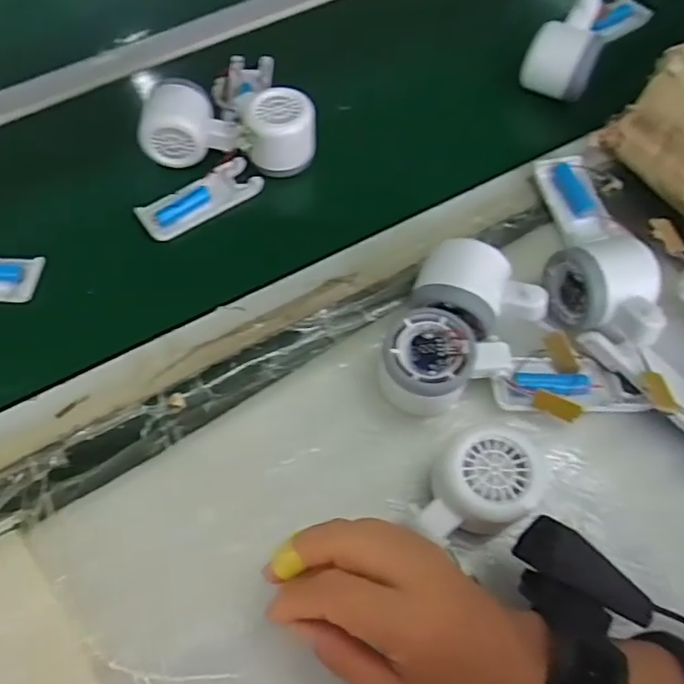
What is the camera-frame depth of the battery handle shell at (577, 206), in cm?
48.2
